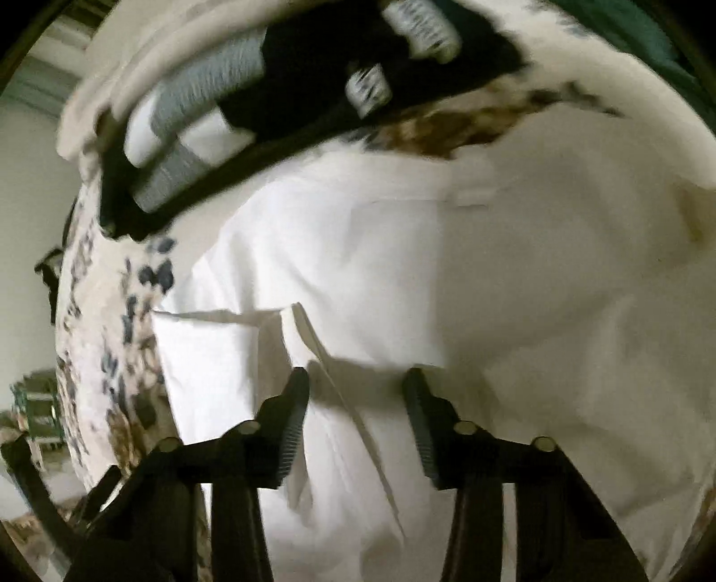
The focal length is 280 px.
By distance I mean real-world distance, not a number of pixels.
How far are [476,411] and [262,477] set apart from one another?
9.2cm

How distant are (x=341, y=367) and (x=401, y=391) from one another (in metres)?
0.03

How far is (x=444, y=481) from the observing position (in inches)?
2.30

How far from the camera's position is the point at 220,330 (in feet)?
0.47

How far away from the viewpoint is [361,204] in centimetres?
14.4

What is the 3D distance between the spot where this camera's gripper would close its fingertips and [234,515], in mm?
90

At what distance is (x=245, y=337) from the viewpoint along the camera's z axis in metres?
0.14

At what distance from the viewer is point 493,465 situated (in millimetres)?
57

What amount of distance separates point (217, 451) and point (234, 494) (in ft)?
0.06

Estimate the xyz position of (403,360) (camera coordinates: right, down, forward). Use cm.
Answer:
(2.4, 2.5, 12.0)

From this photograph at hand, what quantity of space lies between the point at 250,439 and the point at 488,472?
0.219 ft

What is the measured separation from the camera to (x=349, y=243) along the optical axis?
0.14 metres

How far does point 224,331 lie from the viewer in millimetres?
143

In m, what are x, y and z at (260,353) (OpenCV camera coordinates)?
(-0.047, 0.026, 0.139)

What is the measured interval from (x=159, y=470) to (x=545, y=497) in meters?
0.10

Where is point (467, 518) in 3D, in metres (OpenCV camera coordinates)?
(0.025, 0.046, 0.042)

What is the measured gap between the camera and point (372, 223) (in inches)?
5.49

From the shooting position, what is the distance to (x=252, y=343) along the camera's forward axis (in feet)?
0.46
